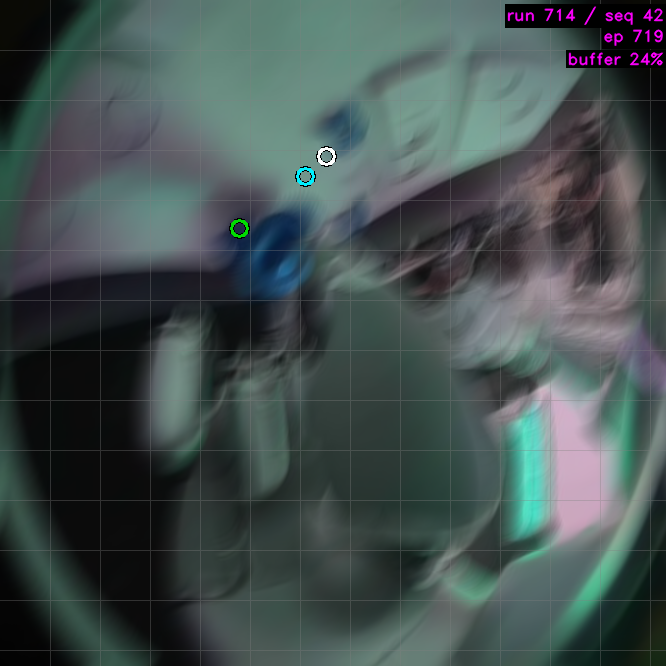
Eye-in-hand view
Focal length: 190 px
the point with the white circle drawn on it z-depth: 103 millimeters
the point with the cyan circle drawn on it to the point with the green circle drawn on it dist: 57 millimeters
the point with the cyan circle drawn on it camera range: 114 millimeters
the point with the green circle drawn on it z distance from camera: 122 millimeters
